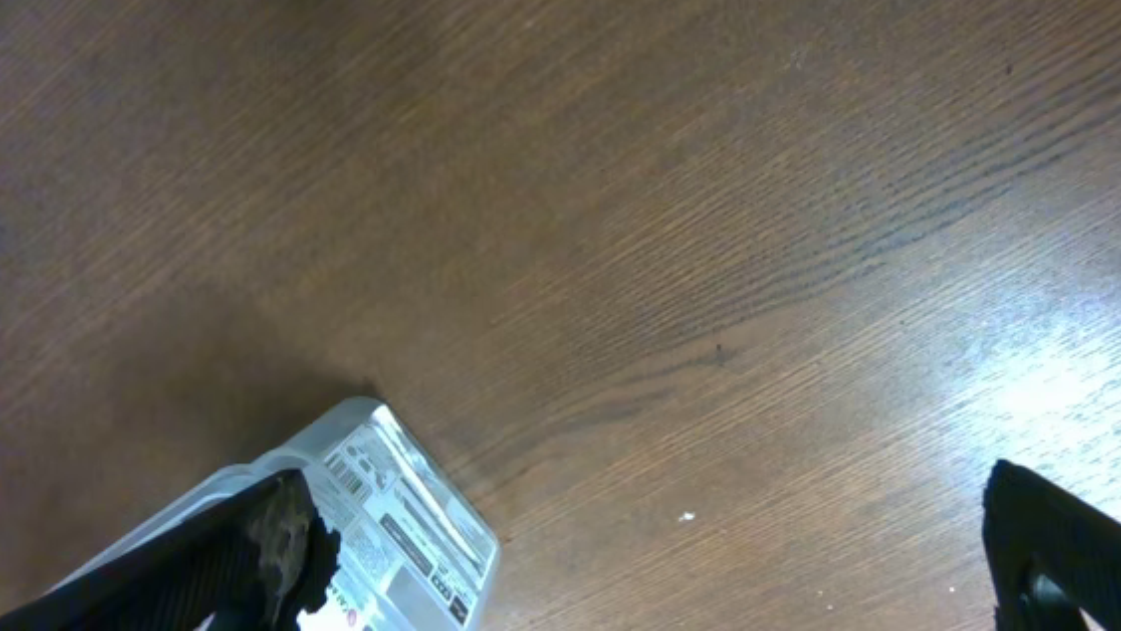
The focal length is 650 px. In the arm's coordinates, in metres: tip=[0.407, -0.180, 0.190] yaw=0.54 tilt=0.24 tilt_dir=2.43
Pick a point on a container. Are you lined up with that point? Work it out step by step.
Container: at (413, 582)
Where the gripper would land: (661, 260)
Error right in the image ≈ -0.093 m
Error up in the image ≈ -0.118 m
Image right, in the arm's axes = (cos(yaw), sin(yaw)) = (cos(0.54), sin(0.54)) = (0.858, 0.514)
Image up, in the arm's axes = (-sin(yaw), cos(yaw)) = (-0.514, 0.858)
Move = error right × image right + error up × image up = -0.093 × (0.858, 0.514) + (-0.118) × (-0.514, 0.858) = (-0.019, -0.149) m
Target = tip + move = (0.407, -0.180) + (-0.019, -0.149) = (0.388, -0.329) m
Distance to move = √((-0.019)² + (-0.149)²) = 0.150 m
Lined up (within 0.02 m)? 0.150 ≥ 0.02, so no
